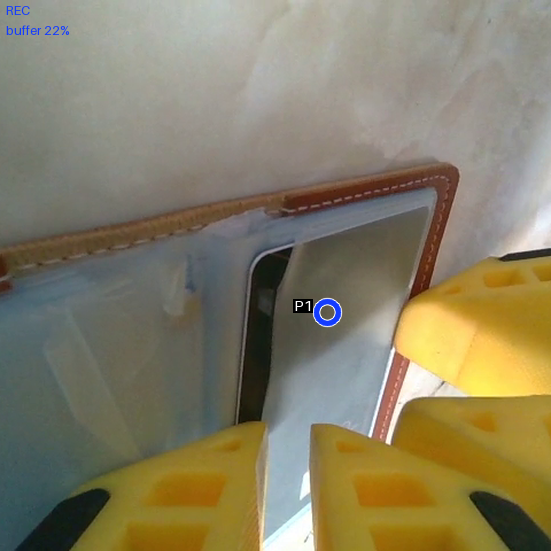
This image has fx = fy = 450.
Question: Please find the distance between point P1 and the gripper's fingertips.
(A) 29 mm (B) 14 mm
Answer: A

